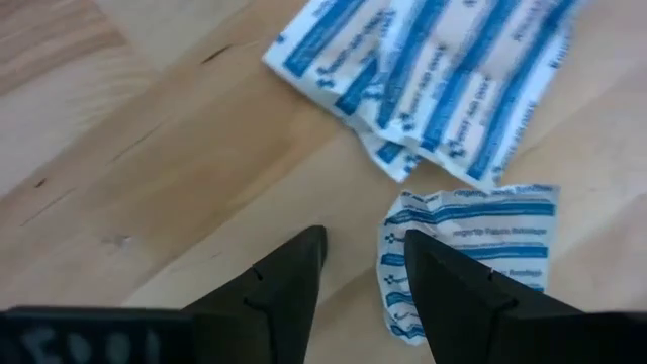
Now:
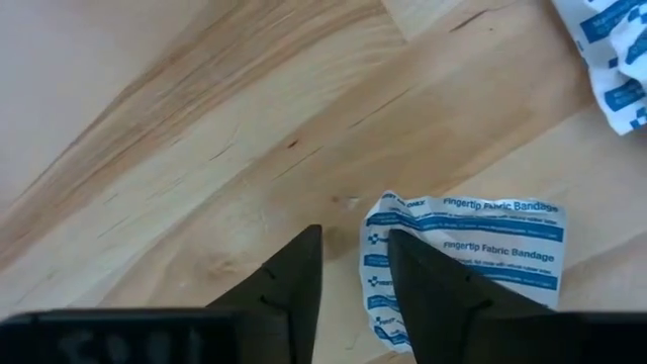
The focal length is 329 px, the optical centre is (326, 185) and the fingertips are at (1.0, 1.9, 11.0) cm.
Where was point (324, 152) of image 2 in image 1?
[82, 190]
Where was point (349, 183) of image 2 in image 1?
[118, 222]
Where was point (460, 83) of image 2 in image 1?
[220, 113]
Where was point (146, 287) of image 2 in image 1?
out of view
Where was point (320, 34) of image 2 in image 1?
[54, 62]
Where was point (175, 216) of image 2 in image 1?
out of view
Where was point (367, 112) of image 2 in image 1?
[125, 145]
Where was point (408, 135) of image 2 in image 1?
[176, 168]
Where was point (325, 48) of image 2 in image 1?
[62, 77]
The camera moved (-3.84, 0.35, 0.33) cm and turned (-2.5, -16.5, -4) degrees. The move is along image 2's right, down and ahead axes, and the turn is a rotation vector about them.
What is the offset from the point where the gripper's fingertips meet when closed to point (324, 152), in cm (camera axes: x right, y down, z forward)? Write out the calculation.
In image 1: (82, 190)
Lens distortion: small
Corrected for the turn = (82, 190) rotated by (2.5, 16.5, 4) degrees = (206, 164)
Parallax in x = 206 - 324 = -118 px
Pixels from centre = 206 - 326 = -120 px
Depth = (focal length × move right - pixels from centre × move ahead) / parallax = (329 × (-3.84) - (-120) × 0.33) / (-118) = (-1263.36 - (-39.6)) / (-118) = -1223.76 / (-118) = 10.4 cm
Right of the camera = (x - centre x) × depth / focal length = (324 - 326) × 10.4 / 329 = -0.1 cm
Down from the camera = (y - centre y) × depth / focal length = (152 - 185) × 10.4 / 329 = -1.0 cm
From the fingertips = (right, down, depth) - fingertips = (-0.1, -1.0, 10.4) - (1.0, 1.9, 11.0) = (-1.1, -2.9, -0.6) cm
Between the fingers? no
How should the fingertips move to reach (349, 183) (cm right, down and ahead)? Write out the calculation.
In image 1: (118, 222)
Lens distortion: small
Corrected for the turn = (118, 222) rotated by (2.5, 16.5, 4) degrees = (232, 194)
Parallax in x = 232 - 349 = -117 px
Pixels from centre = 232 - 326 = -94 px
Depth = (focal length × move right - pixels from centre × move ahead) / parallax = (329 × (-3.84) - (-94) × 0.33) / (-117) = (-1263.36 - (-31.02)) / (-117) = -1232.34 / (-117) = 10.5 cm
Right of the camera = (x - centre x) × depth / focal length = (349 - 326) × 10.5 / 329 = 0.7 cm
Down from the camera = (y - centre y) × depth / focal length = (183 - 185) × 10.5 / 329 = -0.1 cm
From the fingertips = (right, down, depth) - fingertips = (0.7, -0.1, 10.5) - (1.0, 1.9, 11.0) = (-0.3, -2.0, -0.5) cm
Between the fingers? no
